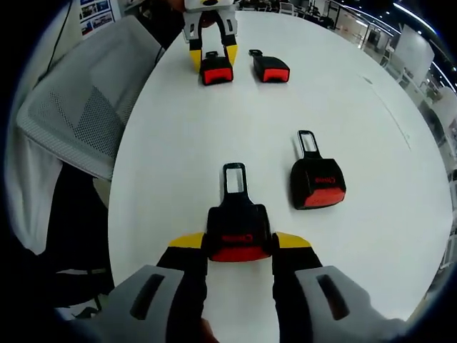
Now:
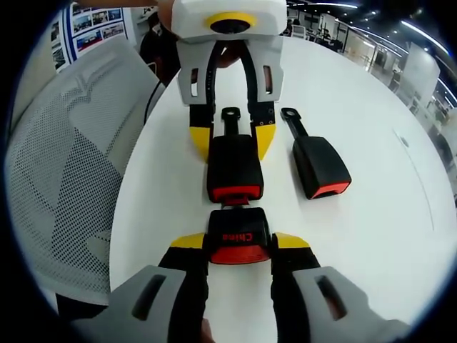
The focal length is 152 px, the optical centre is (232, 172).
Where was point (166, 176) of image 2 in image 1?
[170, 86]
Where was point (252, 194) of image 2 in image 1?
[222, 80]
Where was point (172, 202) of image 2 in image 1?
[174, 95]
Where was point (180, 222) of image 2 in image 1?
[179, 102]
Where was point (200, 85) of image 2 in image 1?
[193, 33]
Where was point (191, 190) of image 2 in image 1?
[187, 88]
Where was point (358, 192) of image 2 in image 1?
[307, 92]
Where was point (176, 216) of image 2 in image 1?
[176, 100]
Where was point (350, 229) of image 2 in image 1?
[299, 106]
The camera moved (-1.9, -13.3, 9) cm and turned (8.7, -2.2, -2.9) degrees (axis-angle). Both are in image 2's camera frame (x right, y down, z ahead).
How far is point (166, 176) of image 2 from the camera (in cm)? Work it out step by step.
Match in image 1: (170, 86)
Lens distortion: too large to triangulate
Depth by eye ≈ 17.2 cm
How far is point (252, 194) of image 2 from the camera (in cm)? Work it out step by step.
Match in image 1: (222, 80)
Lens distortion: too large to triangulate
Depth by eye ≈ 13.9 cm
